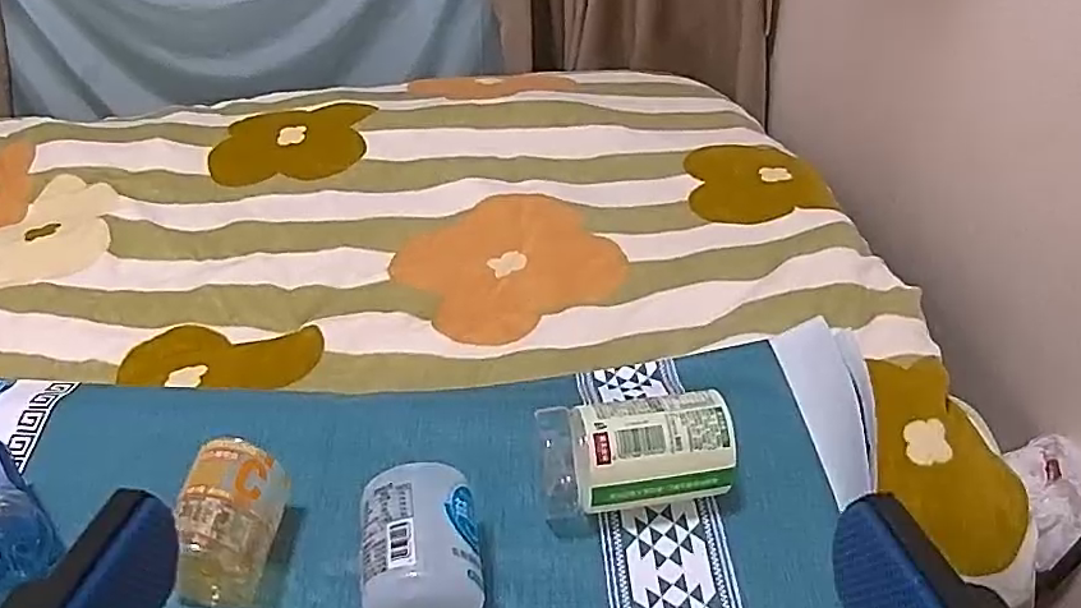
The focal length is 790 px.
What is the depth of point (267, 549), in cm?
39.8
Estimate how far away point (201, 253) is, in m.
0.992
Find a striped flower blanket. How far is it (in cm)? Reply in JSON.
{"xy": [293, 225], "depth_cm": 103.6}
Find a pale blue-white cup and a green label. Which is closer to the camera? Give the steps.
Pale blue-white cup: pixel (421, 547), depth ~ 35.9 cm
Green label: pixel (644, 457), depth ~ 41.0 cm
Comparison: 35.9 < 41.0
Answer: pale blue-white cup
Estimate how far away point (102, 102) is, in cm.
158.5
